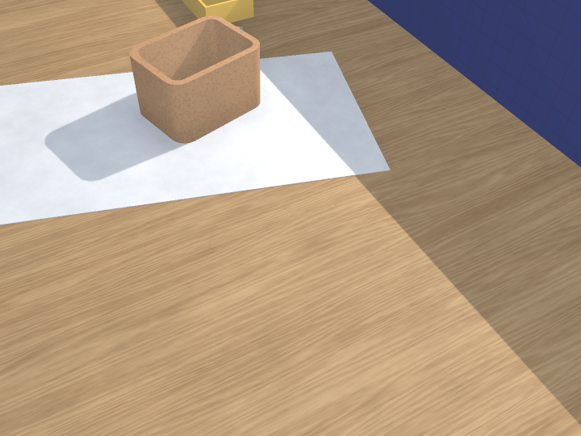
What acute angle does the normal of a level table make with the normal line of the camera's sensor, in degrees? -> 43
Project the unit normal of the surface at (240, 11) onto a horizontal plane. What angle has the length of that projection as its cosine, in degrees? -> 0
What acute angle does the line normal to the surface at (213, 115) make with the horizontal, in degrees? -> 0
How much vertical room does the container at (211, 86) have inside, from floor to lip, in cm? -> 7.0
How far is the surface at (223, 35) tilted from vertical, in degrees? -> 0
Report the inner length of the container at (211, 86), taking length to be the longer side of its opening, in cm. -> 10.9
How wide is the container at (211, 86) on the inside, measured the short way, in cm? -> 7.8
